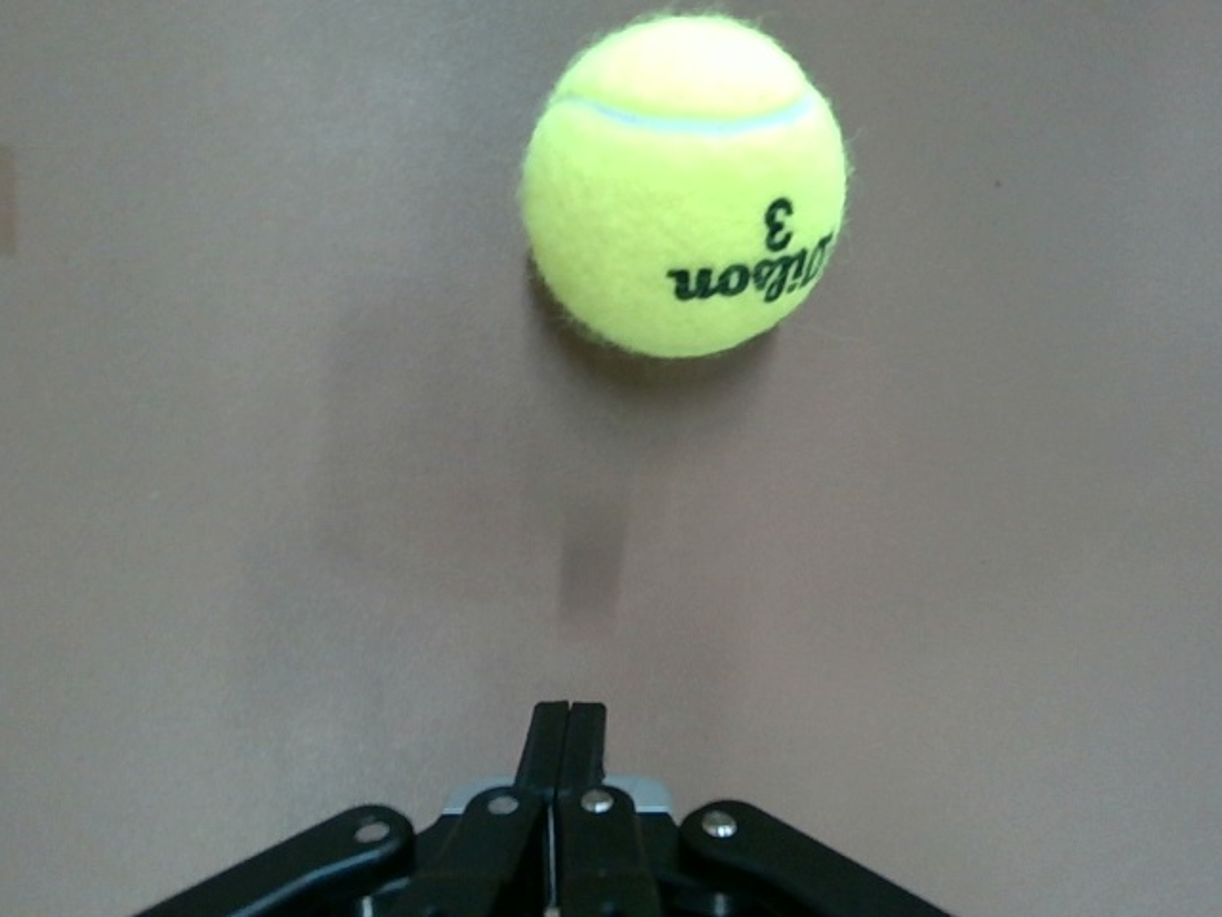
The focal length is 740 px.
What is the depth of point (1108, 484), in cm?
21.9
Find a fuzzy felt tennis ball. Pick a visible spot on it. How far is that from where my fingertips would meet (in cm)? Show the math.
Where the fingertips would meet: pixel (570, 746), depth ≈ 16.4 cm
Fuzzy felt tennis ball: pixel (686, 186), depth ≈ 13.6 cm
Forward = object depth − fingertip depth = 13.6 − 16.4 = -2.8 cm
Right of the fingertips ≈ 2.3 cm
Down from the fingertips ≈ -11.4 cm
Distance = √(forward² + right² + down²) = √((-2.8)² + 2.3² + (-11.4)²) = 12.0 cm
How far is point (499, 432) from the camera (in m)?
0.18
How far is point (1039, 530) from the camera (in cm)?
21.6
